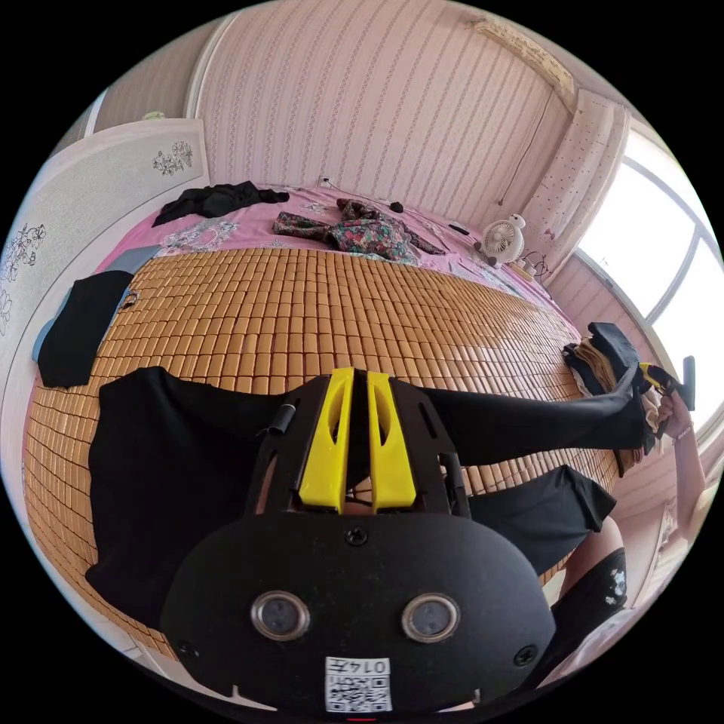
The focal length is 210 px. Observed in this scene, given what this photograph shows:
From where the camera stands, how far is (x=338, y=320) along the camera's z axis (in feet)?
1.551

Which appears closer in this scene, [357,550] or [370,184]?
[357,550]

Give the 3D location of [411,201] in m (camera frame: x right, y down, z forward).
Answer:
(0.448, -1.640, 1.679)

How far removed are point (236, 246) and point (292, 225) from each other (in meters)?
0.270

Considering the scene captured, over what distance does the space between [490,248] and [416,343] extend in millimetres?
1233

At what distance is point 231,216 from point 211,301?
0.749 m

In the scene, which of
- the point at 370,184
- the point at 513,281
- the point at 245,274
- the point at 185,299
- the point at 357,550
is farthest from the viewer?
the point at 370,184

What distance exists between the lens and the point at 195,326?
36.9 centimetres

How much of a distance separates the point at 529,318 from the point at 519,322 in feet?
0.520

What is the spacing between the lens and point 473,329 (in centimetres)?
61.1

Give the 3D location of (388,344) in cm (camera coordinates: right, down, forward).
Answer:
(5.0, -5.5, 47.4)

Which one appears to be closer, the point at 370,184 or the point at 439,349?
the point at 439,349

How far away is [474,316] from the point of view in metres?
0.665

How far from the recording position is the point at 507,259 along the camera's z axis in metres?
1.073

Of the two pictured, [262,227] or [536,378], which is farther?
[262,227]

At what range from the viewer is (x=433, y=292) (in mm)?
676

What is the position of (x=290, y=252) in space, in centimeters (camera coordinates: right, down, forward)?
(-24.8, -38.3, 61.3)

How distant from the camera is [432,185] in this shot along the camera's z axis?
154.4 centimetres

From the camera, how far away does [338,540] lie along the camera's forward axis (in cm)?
4.5

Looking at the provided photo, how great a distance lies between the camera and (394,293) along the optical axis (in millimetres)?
608

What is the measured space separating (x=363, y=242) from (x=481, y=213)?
83.89 inches

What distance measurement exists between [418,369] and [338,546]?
1.423ft

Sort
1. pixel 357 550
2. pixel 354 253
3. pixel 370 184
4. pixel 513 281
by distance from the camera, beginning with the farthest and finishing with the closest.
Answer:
pixel 370 184, pixel 513 281, pixel 354 253, pixel 357 550
